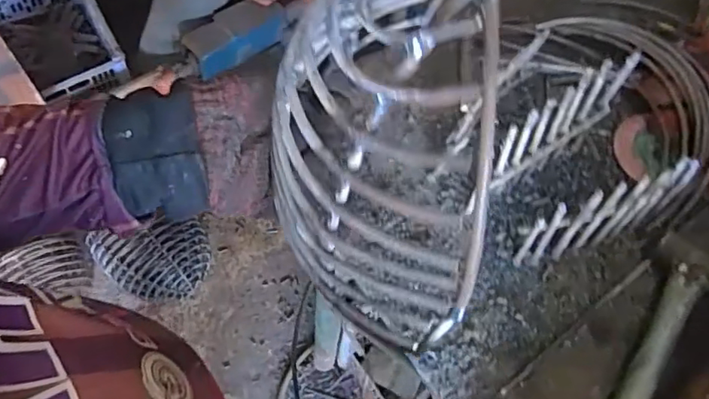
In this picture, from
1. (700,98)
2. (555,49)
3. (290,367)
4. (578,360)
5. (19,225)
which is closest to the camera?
(19,225)

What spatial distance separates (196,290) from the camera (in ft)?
4.535

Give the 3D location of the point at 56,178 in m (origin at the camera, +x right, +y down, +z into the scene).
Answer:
(-0.176, -0.013, 0.327)

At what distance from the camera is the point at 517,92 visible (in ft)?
1.998

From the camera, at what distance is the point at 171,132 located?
12.80 inches

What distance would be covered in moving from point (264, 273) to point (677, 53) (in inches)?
41.82

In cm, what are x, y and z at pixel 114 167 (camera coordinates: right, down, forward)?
(-13.8, -1.8, 32.1)

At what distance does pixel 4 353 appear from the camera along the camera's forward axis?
26.5 centimetres

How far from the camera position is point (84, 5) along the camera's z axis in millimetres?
1606

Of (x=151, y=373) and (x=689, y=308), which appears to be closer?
(x=151, y=373)

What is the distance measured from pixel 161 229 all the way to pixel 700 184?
1091 mm

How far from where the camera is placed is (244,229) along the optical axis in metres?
1.478

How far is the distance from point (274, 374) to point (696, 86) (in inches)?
41.00

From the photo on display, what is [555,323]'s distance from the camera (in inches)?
19.01

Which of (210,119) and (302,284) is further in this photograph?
(302,284)

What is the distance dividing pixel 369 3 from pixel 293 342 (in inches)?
46.25

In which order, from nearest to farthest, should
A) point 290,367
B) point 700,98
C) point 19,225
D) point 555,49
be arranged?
point 19,225
point 700,98
point 555,49
point 290,367

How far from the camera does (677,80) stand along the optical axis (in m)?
0.561

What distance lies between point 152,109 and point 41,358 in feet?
0.481

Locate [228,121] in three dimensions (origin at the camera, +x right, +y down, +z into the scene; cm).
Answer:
(-7.7, -4.7, 34.3)

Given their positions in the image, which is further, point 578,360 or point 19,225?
point 578,360

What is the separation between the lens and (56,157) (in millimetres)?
327

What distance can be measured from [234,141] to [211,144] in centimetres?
1.4
